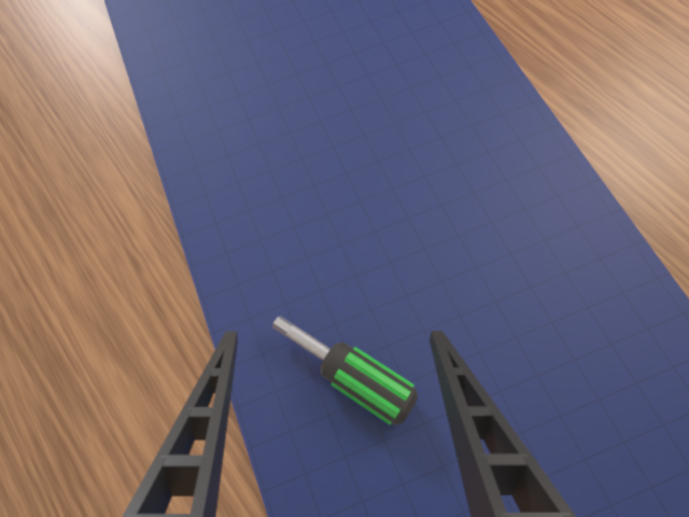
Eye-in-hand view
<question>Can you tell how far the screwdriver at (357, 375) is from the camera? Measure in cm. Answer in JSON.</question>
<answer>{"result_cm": 25.8}</answer>
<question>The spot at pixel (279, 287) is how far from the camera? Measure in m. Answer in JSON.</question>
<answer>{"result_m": 0.300}</answer>
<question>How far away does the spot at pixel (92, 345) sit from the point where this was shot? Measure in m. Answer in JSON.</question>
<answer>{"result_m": 0.289}</answer>
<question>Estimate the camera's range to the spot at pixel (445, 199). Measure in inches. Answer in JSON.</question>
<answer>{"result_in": 12.7}</answer>
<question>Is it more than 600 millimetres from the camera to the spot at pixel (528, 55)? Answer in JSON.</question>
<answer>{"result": false}</answer>
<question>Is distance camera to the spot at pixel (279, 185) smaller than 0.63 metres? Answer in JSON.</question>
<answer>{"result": true}</answer>
